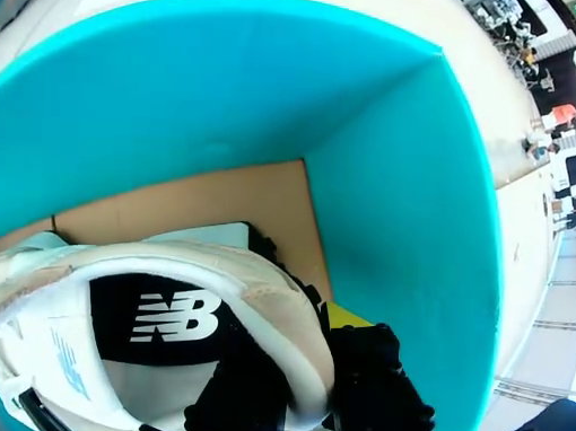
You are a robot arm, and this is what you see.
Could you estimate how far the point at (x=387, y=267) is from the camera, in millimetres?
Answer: 114
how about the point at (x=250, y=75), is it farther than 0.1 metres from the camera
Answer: No
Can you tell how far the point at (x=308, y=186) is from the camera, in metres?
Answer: 0.180
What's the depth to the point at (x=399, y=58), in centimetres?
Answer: 6.2
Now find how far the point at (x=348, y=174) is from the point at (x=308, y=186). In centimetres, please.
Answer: 5.3
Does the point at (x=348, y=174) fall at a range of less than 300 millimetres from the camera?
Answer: Yes
